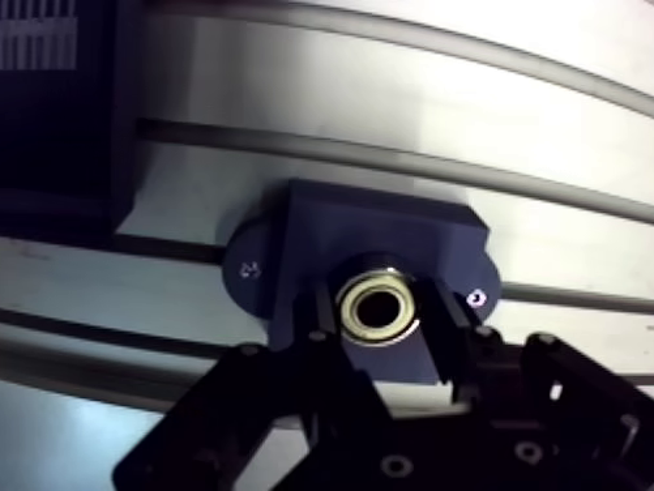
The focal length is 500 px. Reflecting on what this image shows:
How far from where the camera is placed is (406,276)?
0.587ft

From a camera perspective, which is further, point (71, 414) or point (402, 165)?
point (71, 414)

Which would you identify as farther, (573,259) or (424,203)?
(573,259)

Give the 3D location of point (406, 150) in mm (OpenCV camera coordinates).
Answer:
(31, -36, 190)

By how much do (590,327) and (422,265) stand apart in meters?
0.120

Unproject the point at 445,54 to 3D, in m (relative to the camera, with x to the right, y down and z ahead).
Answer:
(0.046, -0.072, 0.176)

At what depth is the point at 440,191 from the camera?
0.199 meters

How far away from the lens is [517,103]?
18.5cm

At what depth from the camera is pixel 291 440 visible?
0.240m

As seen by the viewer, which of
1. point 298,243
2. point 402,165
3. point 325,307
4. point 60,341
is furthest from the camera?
point 60,341

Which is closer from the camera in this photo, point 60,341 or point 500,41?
point 500,41

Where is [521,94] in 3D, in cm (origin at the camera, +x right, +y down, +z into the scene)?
(7.8, -6.0, 18.3)

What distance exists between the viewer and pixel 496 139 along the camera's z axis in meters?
0.190

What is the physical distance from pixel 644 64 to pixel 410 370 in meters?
0.170

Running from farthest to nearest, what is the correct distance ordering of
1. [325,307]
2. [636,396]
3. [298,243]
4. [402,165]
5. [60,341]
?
[60,341]
[402,165]
[298,243]
[325,307]
[636,396]

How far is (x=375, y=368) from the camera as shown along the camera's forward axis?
201mm

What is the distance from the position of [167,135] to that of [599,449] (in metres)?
0.181

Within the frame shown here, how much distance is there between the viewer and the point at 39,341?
21.9cm

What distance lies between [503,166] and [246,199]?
0.345 feet

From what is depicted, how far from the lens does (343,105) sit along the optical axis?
0.182 m

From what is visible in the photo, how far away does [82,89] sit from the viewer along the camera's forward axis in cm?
16.4

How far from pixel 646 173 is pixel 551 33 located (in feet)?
0.273
